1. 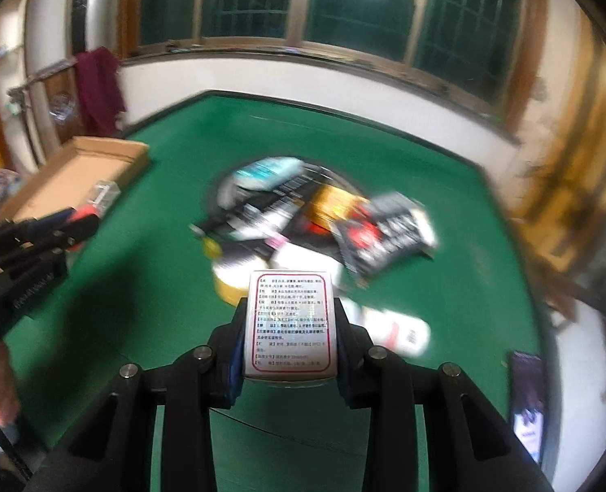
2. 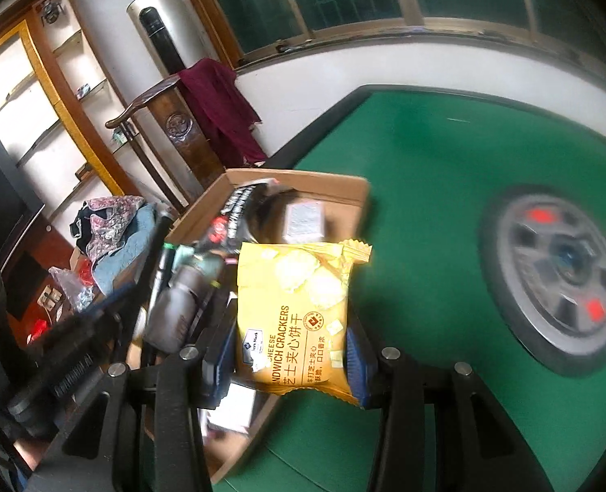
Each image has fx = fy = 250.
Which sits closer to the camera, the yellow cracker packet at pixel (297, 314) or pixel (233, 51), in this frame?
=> The yellow cracker packet at pixel (297, 314) is the nearer one.
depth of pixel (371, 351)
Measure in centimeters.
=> 7.8 cm or so.
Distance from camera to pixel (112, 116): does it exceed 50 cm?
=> Yes.
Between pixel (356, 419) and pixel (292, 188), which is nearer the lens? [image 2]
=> Pixel (356, 419) is closer to the camera.
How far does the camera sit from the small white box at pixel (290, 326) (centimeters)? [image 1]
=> 9.3 cm.
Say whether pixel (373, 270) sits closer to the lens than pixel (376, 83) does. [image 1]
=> Yes.
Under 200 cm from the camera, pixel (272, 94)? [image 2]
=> Yes.
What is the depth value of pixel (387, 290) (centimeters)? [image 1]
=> Close to 24.1 cm.
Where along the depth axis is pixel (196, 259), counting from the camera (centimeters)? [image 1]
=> Its depth is about 22.6 cm.
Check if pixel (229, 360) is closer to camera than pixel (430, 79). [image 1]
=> Yes.
